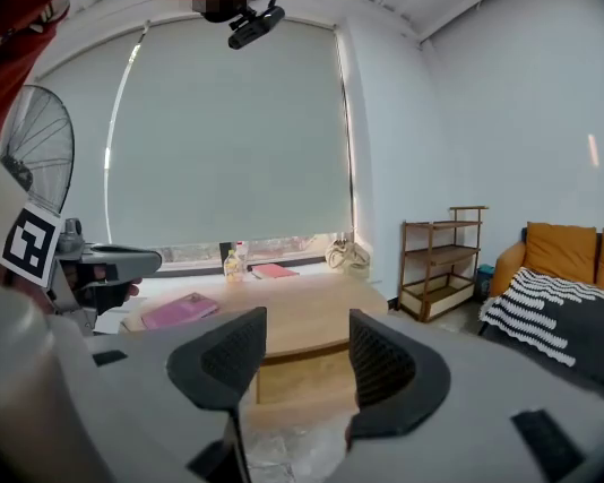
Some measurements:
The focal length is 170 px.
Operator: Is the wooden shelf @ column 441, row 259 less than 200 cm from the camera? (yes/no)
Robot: yes
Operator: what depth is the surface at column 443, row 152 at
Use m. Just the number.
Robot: 1.175
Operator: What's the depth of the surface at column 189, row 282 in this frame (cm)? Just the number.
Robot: 98.0
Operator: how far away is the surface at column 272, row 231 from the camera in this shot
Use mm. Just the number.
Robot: 1093
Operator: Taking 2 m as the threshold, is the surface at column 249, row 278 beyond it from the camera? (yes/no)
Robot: no
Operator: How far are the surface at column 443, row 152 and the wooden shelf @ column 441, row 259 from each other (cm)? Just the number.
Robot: 107.3
